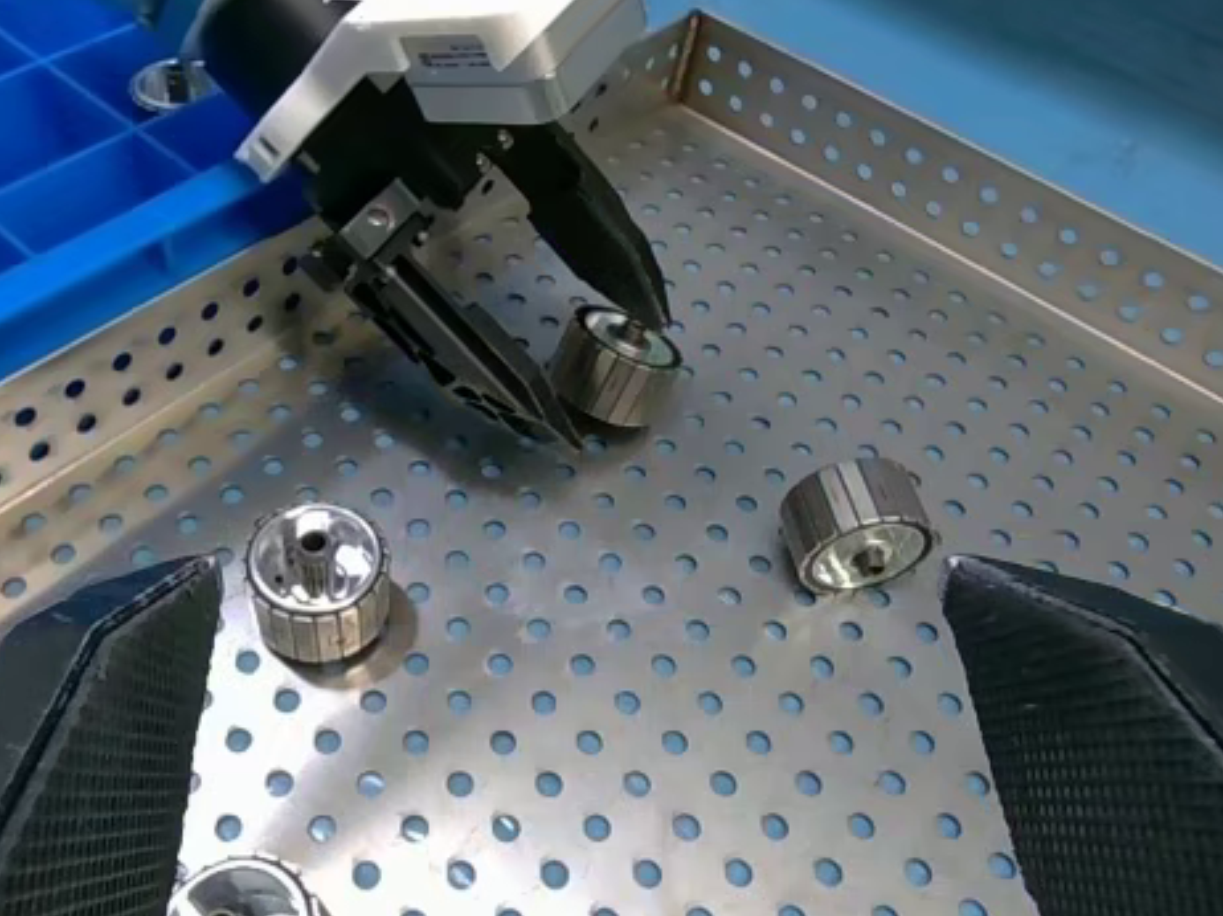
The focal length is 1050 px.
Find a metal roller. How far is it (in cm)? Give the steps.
Pixel: (856, 528)
Edge pixels: (790, 549), (919, 500)
Size in pixels = √((919 - 790)² + (549 - 500)²) = 138 px
Real size ≈ 3.3 cm
Depth = focal length × real size / size in pixels = 1050 × 3.3 / 138 = 25.1 cm
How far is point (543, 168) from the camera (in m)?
0.288
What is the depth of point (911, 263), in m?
0.367
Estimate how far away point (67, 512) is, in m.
0.282
